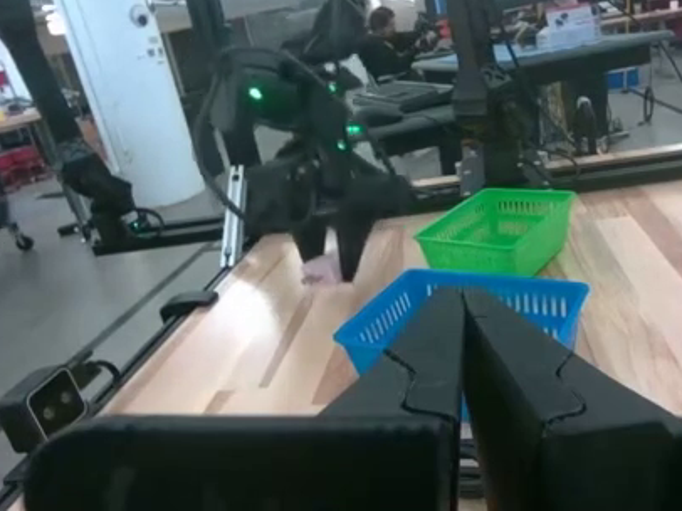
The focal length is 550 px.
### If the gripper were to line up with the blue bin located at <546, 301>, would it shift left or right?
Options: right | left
right

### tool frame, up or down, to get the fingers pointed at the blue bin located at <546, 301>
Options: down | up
down

